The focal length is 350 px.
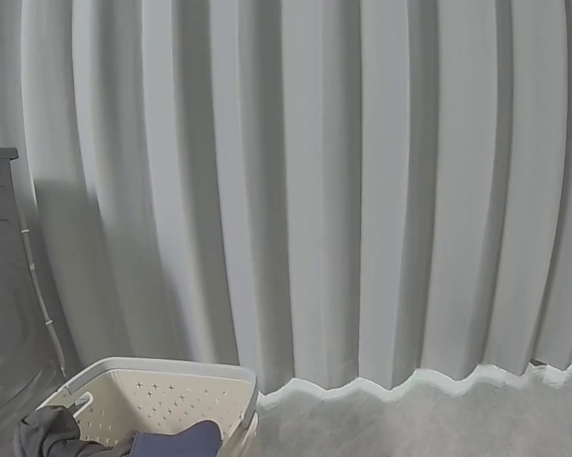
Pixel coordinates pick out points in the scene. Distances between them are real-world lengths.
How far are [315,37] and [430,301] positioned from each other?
818mm

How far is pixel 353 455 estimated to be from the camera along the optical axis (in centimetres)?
76.0

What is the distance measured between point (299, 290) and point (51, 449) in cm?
75.2

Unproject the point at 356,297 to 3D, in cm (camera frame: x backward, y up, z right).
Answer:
(-102.3, -20.1, 20.9)

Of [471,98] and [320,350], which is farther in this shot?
[320,350]

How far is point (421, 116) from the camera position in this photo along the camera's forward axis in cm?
89.7

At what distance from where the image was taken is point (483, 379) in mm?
1025

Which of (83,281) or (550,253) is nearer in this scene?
(550,253)

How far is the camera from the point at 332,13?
87.3 centimetres

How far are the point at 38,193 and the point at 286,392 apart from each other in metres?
0.998

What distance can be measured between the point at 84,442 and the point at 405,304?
2.812 ft

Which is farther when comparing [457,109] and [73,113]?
[73,113]

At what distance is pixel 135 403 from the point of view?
2.239 feet

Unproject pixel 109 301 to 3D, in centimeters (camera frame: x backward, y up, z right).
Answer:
(-105.0, -20.4, -55.9)

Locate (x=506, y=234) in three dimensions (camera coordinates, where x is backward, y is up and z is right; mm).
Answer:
(-948, 12, 655)

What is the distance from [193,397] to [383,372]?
24.87 inches

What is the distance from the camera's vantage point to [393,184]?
92.7 cm

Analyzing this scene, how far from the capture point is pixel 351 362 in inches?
41.25

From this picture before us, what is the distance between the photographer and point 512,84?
0.861 metres

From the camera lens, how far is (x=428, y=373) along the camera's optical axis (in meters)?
1.104

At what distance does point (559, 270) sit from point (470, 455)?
66.2cm
